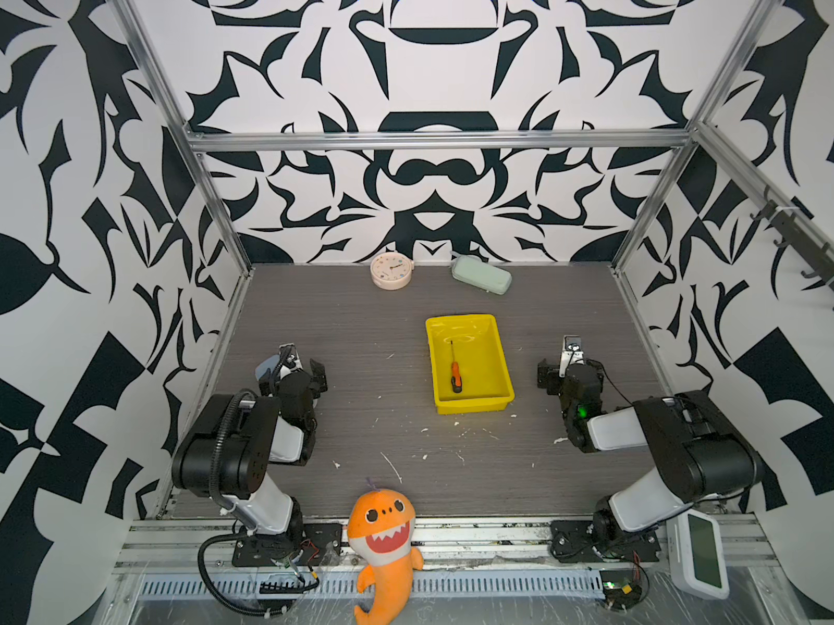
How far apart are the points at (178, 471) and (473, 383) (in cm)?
66.3
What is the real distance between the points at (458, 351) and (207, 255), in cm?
73.4
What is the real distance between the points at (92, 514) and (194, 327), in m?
0.44
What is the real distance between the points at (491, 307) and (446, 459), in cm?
46.3
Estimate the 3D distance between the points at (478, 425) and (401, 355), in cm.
26.2
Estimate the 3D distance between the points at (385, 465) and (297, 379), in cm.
27.9
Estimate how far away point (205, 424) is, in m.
0.50
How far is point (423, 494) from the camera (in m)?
0.81
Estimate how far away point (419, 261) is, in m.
1.26
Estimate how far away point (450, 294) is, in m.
1.19
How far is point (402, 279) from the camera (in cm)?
116.0
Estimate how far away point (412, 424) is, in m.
0.91
